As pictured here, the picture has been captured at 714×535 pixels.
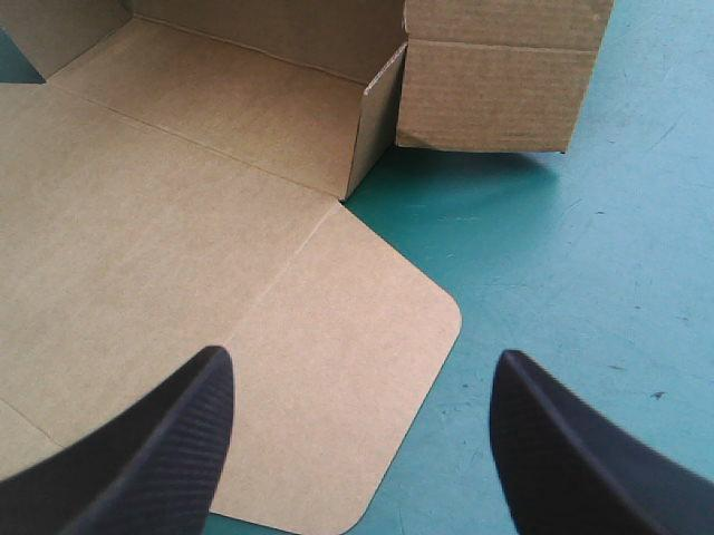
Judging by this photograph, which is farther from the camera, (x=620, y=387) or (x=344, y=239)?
(x=344, y=239)

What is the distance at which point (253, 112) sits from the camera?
0.376 m

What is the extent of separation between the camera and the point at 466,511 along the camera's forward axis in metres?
0.219

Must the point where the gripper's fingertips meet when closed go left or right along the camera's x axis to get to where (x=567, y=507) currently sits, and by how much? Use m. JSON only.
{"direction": "right", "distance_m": 0.030}

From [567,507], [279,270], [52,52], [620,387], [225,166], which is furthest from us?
[52,52]

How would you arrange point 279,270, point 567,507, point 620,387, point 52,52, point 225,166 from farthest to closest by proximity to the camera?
point 52,52
point 225,166
point 279,270
point 620,387
point 567,507

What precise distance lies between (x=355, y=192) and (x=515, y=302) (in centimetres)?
11.3

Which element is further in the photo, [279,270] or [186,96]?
[186,96]

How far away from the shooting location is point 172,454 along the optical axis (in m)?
0.087

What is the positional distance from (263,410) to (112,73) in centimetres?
30.0

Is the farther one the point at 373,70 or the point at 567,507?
the point at 373,70

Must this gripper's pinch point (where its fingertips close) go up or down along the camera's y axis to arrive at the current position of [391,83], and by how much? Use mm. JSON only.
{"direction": "up", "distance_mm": 114}

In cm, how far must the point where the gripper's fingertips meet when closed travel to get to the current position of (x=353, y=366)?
14.0

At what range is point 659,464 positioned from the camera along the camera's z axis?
0.255 ft

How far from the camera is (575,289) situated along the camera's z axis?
273 millimetres

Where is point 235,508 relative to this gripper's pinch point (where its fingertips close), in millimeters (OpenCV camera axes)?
(-50, 78, 106)

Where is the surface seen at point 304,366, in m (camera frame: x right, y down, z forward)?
(-0.025, 0.059, 0.262)

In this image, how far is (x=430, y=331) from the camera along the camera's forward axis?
266 millimetres

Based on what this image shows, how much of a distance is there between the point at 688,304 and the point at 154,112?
0.344 m

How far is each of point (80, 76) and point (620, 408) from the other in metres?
0.418

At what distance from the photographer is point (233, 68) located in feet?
1.338

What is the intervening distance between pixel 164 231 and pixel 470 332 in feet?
0.597

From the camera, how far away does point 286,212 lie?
0.320 metres

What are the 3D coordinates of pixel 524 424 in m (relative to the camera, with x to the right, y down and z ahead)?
(0.031, 0.033, 0.101)

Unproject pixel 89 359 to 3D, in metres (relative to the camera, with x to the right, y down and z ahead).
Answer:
(-0.132, 0.059, 0.276)

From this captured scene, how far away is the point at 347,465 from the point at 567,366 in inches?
4.22

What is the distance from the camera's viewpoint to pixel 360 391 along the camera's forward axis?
252 millimetres
